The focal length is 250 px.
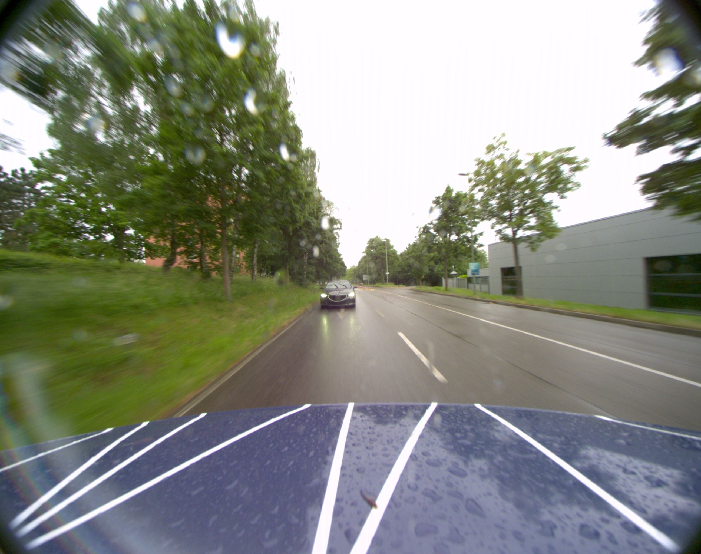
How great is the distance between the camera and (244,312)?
35.3 ft

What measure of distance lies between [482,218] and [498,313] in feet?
21.9

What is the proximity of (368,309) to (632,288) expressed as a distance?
15.6 meters

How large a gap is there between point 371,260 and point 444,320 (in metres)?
45.2

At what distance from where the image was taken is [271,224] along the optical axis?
11.7 metres

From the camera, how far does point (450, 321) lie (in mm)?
8938

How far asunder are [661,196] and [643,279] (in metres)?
10.5

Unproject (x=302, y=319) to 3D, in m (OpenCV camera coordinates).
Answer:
(-2.08, 1.67, 10.30)

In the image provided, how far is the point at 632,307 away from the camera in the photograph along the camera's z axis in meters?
14.4

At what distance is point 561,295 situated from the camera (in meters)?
19.0

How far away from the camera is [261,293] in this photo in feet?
52.6

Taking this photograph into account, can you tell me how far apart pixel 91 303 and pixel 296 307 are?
8769 millimetres

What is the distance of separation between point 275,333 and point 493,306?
11333 mm

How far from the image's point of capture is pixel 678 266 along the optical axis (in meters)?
28.7

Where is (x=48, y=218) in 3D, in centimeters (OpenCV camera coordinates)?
(-2408, -480, 1951)

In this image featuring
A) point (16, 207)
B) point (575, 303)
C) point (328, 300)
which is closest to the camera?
point (328, 300)

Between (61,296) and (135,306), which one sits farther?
(135,306)

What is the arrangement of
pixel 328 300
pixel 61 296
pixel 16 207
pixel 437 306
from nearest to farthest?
1. pixel 61 296
2. pixel 328 300
3. pixel 437 306
4. pixel 16 207

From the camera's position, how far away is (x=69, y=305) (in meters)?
5.43

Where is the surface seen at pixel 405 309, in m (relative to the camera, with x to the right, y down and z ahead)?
(2.75, 1.53, 12.56)

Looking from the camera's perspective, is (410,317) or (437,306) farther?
(437,306)

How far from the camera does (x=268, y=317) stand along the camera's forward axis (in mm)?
10655
